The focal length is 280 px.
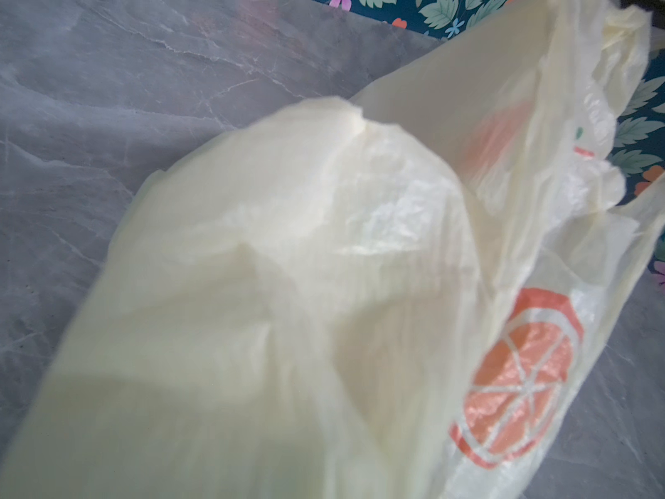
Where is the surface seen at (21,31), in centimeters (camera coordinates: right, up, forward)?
(-24.7, 16.3, 19.9)

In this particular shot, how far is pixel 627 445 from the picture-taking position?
1.048 ft

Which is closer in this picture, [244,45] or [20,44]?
[20,44]

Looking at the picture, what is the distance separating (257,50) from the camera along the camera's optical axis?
0.310 m

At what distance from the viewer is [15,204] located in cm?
15.7

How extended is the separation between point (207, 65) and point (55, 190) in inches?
6.97

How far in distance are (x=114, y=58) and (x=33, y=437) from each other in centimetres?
26.8

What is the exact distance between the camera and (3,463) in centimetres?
11.7

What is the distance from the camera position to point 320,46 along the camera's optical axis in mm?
366

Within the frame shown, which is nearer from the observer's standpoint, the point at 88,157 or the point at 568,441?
the point at 88,157

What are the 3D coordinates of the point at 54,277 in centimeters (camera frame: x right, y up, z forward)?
(-16.9, -1.6, 15.3)

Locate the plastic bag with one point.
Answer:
[268,302]

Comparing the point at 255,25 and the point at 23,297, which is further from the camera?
the point at 255,25

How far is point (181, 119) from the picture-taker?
23.3 cm

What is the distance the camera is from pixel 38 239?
0.511 ft

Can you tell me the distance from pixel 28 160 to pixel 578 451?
0.509 meters

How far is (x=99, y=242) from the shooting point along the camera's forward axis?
17.0cm

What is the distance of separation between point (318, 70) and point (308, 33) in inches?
2.54
